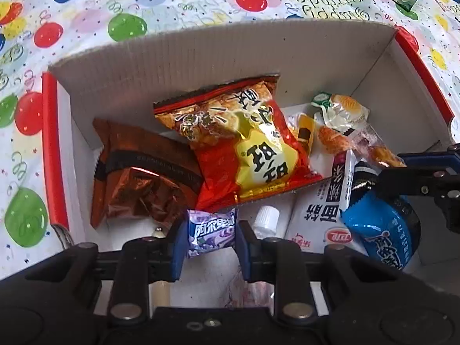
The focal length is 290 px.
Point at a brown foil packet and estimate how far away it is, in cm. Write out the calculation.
Pixel: (141, 182)
Endpoints: (94, 173), (202, 176)
Span in pixels = sqrt((202 - 94)**2 + (176 - 173)**2) = 108 px
Real span ~ 7.5 cm
Distance from the camera = focal length * real span / span in pixels = 290 * 7.5 / 108 = 20.1 cm
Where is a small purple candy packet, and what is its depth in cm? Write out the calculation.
Pixel: (210, 233)
Endpoints: (210, 213), (210, 252)
Span in pixels = 252 - 213 = 39 px
Real span ~ 2.2 cm
Distance from the camera = focal length * real span / span in pixels = 290 * 2.2 / 39 = 16.4 cm
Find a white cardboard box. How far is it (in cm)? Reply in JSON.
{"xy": [220, 64], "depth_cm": 20.1}
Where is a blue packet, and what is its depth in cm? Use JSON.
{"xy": [382, 233], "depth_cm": 17.4}
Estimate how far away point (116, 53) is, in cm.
16.1
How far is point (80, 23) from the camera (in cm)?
30.4
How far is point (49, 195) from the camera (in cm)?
11.9
